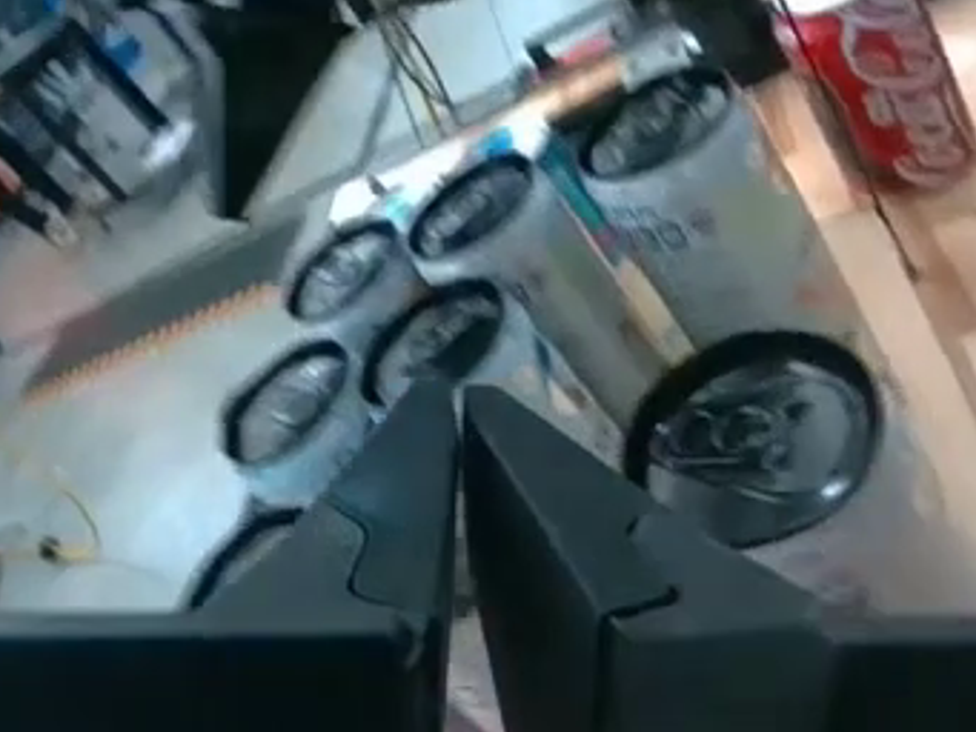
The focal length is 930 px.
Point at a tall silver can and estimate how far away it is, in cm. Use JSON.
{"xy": [691, 190], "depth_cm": 27.9}
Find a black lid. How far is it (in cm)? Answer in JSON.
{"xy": [473, 204], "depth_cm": 33.5}
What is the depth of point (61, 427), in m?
3.244
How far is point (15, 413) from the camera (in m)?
3.604
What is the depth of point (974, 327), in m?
0.404
